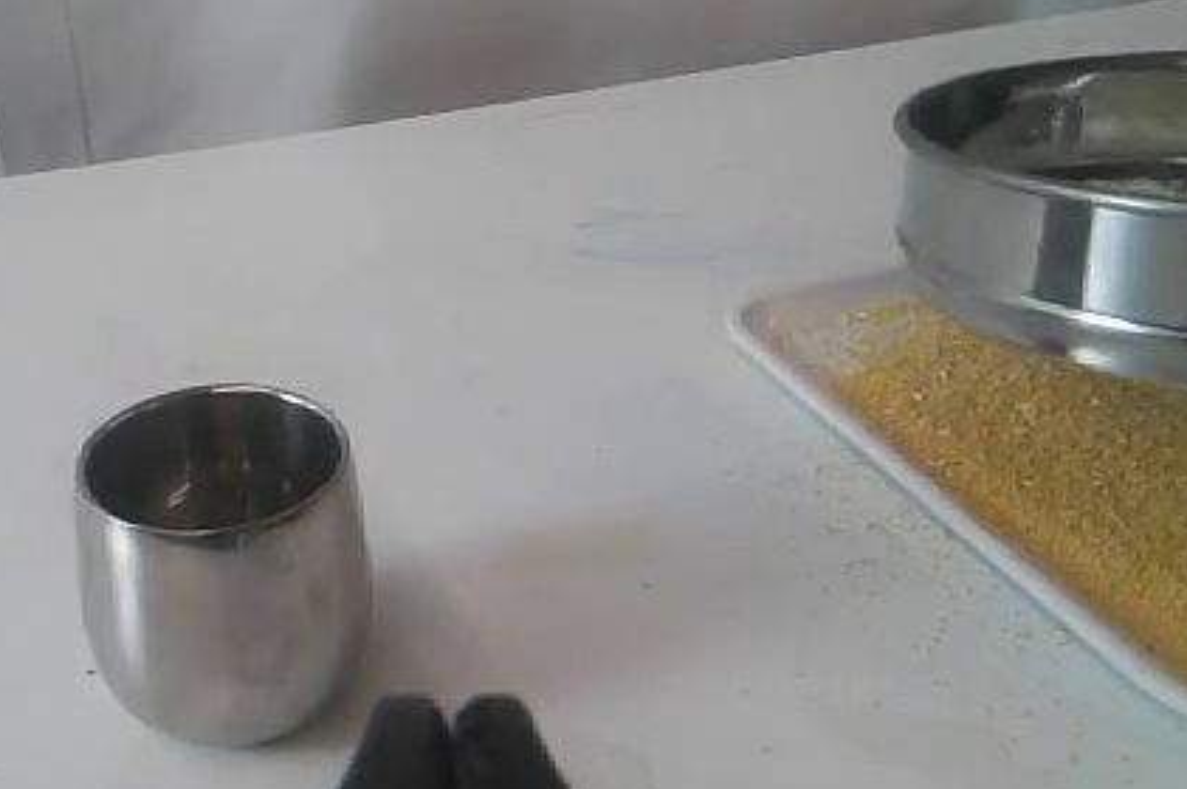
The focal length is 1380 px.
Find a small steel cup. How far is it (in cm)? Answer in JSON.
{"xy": [221, 556], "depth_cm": 31.2}
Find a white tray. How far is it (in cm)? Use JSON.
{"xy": [999, 550], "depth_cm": 41.5}
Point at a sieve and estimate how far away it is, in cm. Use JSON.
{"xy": [1112, 249], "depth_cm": 30.8}
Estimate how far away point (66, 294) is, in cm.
58.6
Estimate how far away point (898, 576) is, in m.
0.411
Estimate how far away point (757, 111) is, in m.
0.765
